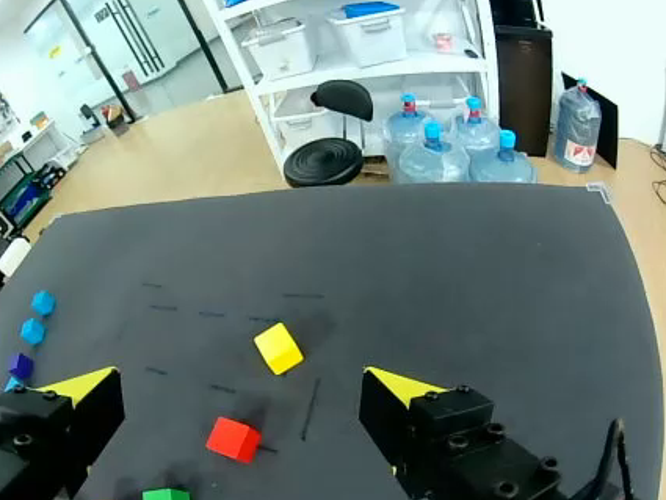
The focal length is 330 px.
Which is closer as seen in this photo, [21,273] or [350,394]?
[350,394]

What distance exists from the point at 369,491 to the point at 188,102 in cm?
415.9

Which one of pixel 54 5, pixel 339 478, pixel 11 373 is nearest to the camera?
pixel 339 478

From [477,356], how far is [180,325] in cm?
31.6

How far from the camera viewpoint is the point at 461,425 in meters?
0.070

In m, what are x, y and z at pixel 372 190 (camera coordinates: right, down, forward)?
(0.054, -0.079, 0.438)

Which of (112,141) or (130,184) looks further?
(112,141)

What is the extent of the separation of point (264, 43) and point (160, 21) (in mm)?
2591

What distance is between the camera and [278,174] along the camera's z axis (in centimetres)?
190.4

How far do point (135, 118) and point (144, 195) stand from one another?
2388 millimetres

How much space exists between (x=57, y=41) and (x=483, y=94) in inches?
198.14

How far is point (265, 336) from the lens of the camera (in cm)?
28.5

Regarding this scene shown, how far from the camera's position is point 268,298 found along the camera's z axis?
0.352 m

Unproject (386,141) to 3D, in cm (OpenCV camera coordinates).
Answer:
(22.9, -43.0, 128.3)

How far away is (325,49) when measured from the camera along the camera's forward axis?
1.594m

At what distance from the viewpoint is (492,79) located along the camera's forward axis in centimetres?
116.0

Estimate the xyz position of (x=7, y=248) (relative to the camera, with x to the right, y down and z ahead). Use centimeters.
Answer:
(-249.1, -2.9, 164.0)

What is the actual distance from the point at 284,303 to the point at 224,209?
0.215 metres

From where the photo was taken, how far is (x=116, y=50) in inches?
113.22

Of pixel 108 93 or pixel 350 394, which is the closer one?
pixel 350 394

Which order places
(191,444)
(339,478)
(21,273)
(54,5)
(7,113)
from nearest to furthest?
(339,478) < (191,444) < (21,273) < (54,5) < (7,113)

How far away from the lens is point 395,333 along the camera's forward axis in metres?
0.297

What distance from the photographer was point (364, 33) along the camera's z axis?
111.7 centimetres
